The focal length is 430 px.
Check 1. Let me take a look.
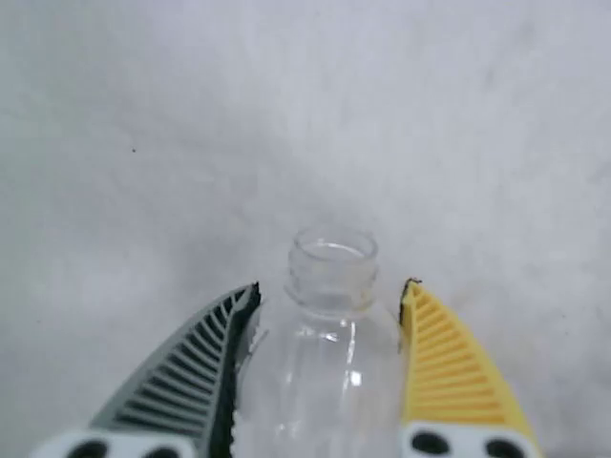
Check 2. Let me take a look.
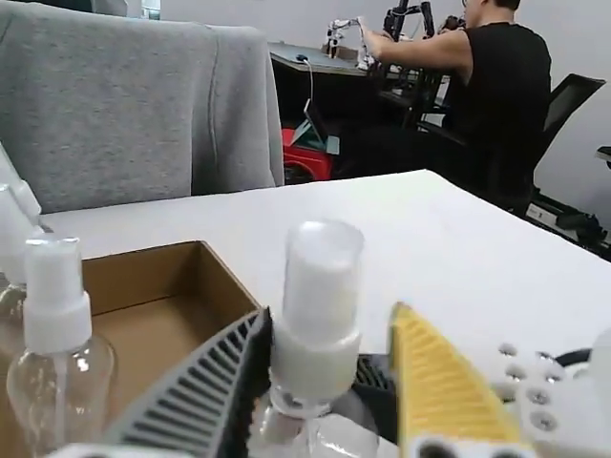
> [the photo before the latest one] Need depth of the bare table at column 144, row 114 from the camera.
Close to 0.140 m.
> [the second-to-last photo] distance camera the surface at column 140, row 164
That's 0.142 m.
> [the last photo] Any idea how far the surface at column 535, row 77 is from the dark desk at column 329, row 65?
That's roughly 0.991 m.
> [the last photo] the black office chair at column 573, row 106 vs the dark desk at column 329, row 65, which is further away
The dark desk is farther.
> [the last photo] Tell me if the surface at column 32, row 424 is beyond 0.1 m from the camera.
yes
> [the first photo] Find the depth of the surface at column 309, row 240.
0.141 m.
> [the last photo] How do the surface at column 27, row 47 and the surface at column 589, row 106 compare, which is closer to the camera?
Should be the surface at column 27, row 47.
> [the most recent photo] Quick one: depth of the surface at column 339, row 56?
That's 2.459 m.
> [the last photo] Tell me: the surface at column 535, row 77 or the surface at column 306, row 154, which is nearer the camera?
It's the surface at column 535, row 77.
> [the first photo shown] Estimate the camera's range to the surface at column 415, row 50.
Maybe 0.138 m.
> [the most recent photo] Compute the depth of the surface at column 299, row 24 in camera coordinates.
I'd say 2.541 m.
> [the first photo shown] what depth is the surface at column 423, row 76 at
About 0.139 m from the camera.
